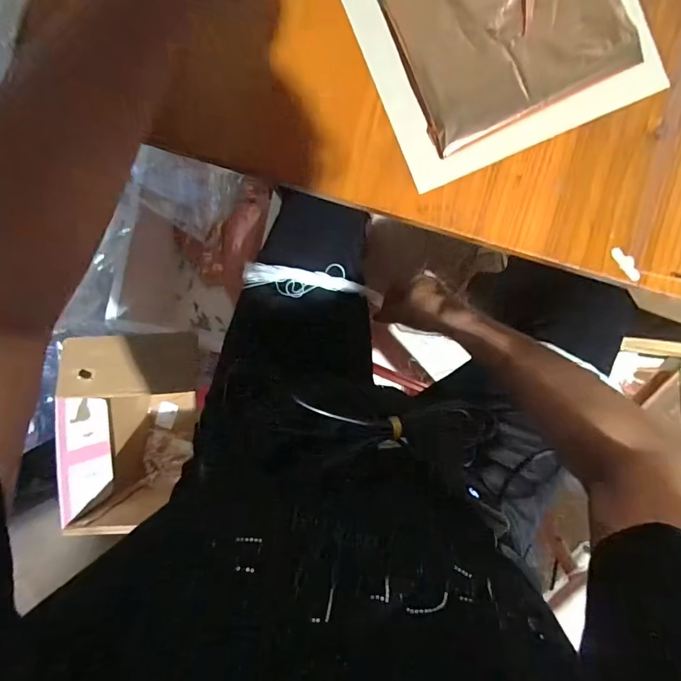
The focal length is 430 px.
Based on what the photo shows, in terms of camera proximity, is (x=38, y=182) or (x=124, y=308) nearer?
(x=38, y=182)

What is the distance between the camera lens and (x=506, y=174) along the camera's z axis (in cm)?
31.2

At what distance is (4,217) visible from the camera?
21.0 centimetres

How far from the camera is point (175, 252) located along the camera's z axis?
0.97 metres

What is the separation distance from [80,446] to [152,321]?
0.28 m

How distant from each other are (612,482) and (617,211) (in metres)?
0.19

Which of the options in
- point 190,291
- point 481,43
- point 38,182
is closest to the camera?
point 38,182

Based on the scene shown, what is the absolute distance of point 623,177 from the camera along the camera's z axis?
1.015ft

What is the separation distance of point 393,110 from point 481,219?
10.2cm

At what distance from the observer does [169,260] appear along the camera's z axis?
0.95 m

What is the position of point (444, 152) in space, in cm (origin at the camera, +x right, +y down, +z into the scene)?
(7.3, -13.2, 30.0)

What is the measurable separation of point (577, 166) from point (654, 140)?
0.06 m

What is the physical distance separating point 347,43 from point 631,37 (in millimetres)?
191

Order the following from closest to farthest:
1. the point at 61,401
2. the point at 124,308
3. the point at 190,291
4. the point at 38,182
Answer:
1. the point at 38,182
2. the point at 61,401
3. the point at 124,308
4. the point at 190,291

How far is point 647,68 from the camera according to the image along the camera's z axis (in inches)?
11.53

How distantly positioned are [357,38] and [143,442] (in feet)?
3.18

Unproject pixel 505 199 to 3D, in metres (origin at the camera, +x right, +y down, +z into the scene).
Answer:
(0.121, -0.104, 0.314)

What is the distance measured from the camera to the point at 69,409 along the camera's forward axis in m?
0.75

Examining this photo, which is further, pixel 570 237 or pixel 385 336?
pixel 385 336

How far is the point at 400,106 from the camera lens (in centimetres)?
31.1

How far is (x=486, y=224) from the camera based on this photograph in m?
0.32

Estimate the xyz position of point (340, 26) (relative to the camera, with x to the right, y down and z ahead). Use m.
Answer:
(0.000, -0.226, 0.307)

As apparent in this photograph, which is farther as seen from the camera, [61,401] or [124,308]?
[124,308]
